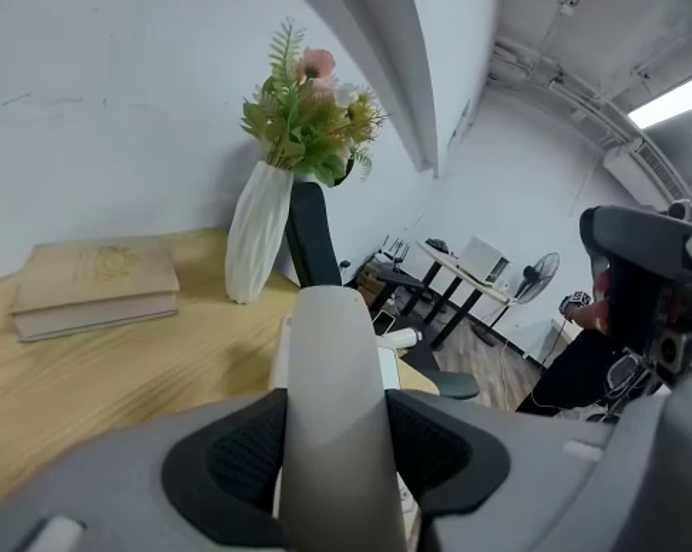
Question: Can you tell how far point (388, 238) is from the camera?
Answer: 2.58 m

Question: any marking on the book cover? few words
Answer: a gold floral-looking emblem

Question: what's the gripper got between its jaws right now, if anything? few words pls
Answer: a pale grey plastic handset-like object

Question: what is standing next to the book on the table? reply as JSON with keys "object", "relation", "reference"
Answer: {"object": "white vase with flowers", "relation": "next to", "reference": "book"}

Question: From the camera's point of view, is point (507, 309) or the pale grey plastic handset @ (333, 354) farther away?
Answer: Point (507, 309)

